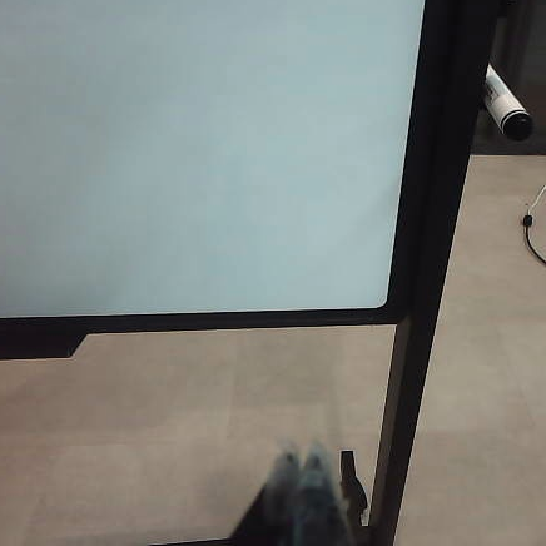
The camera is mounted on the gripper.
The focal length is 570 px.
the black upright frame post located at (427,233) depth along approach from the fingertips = 259mm
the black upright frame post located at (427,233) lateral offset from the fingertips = 52mm to the right
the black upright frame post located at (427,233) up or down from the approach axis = down
